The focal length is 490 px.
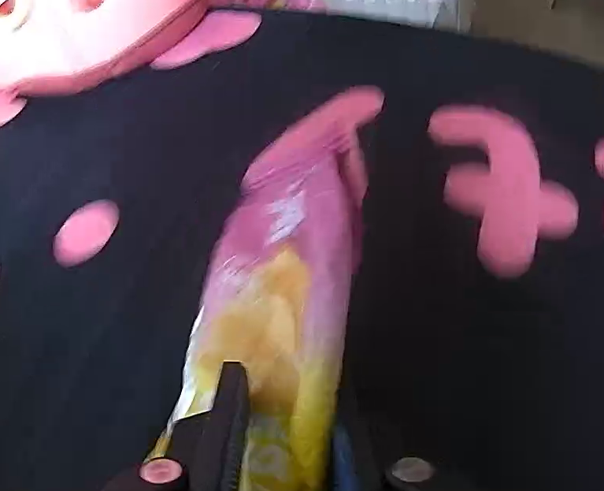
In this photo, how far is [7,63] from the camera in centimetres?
23.2

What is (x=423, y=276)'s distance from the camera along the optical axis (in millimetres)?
146

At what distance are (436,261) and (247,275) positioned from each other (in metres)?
0.059

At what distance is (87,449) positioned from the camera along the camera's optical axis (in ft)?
0.418

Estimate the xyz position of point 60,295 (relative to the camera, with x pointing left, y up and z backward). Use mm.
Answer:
(90, -18, -165)

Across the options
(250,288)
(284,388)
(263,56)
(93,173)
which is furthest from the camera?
(263,56)

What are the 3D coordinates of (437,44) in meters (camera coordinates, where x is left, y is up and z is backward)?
(-0.069, 0.101, -0.223)

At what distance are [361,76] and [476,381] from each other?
0.490ft

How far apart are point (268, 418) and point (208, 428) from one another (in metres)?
0.020

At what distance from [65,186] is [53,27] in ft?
0.290

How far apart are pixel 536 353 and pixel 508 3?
155.3cm

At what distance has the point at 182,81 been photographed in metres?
0.239

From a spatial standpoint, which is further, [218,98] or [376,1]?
[376,1]

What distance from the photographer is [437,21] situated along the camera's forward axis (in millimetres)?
477

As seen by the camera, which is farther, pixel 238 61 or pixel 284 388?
pixel 238 61

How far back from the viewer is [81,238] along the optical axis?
0.182 meters

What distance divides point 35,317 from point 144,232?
0.053m

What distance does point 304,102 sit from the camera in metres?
0.210

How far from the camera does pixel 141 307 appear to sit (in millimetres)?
156

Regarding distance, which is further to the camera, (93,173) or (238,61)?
(238,61)

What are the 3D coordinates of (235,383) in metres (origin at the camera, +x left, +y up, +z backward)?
(0.015, -0.031, -0.106)

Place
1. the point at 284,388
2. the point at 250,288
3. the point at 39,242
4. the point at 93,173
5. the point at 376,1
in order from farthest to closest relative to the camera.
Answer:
1. the point at 376,1
2. the point at 93,173
3. the point at 39,242
4. the point at 250,288
5. the point at 284,388

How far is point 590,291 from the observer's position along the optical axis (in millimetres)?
132
